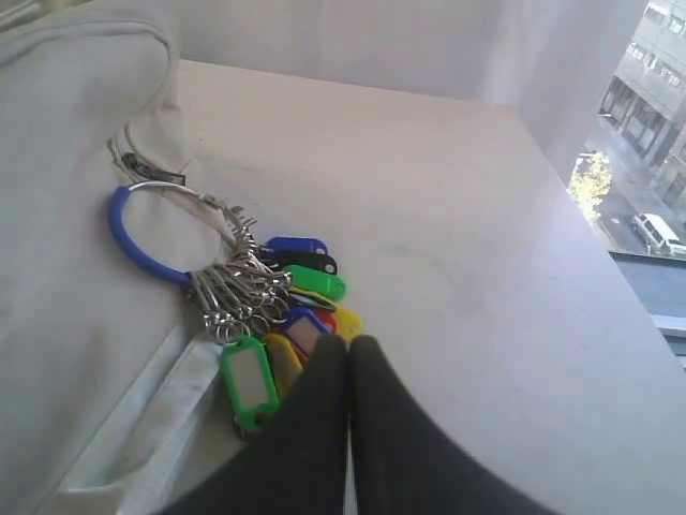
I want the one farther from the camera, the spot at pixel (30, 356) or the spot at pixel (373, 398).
The spot at pixel (30, 356)
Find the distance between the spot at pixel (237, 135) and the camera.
Approximately 55.0 cm
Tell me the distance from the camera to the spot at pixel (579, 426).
Approximately 31.8 cm
